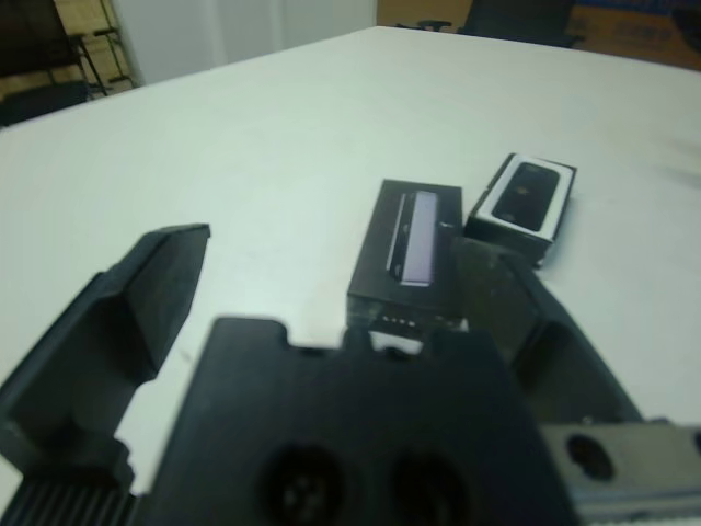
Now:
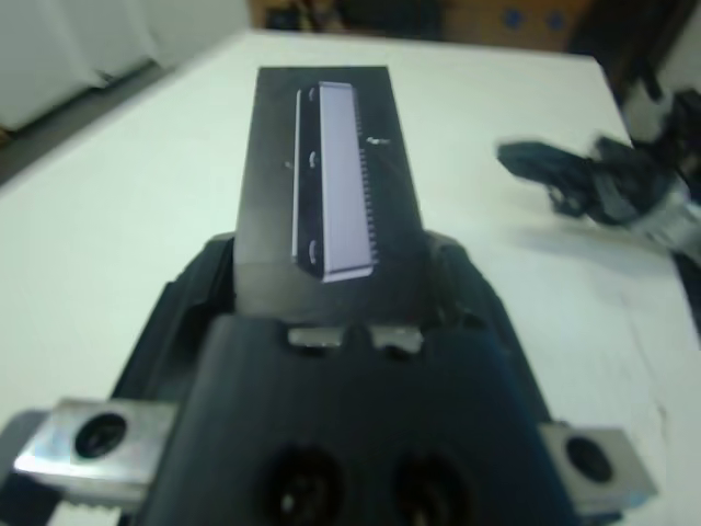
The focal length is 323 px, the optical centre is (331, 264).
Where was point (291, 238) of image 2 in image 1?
moved
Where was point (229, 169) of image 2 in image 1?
[347, 94]
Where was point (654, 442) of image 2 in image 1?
out of view
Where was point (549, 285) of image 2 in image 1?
[697, 214]
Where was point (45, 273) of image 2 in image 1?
[172, 125]
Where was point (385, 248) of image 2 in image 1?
moved
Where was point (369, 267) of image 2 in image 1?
moved
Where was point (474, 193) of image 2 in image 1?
[608, 140]
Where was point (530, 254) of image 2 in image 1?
[674, 190]
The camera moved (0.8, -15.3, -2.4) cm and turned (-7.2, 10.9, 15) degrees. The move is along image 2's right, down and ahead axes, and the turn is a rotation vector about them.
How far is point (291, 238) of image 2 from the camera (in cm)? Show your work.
Match in image 1: it moved, so can't triangulate
Depth by eye ≈ 9.6 cm
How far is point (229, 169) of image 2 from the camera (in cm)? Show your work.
Match in image 1: (347, 94)
Lens distortion: small
With the camera's turn undone = (347, 94) rotated by (7.2, -10.9, -15) degrees = (229, 44)
Parallax in y = 44 - 169 = -125 px
Pixels from centre = 44 - 264 = -220 px
Depth = (focal length × move down - pixels from centre × move ahead) / parallax = (323 × (-15.3) - (-220) × (-2.4)) / (-125) = (-4941.9 - 528) / (-125) = -5469.9 / (-125) = 43.8 cm
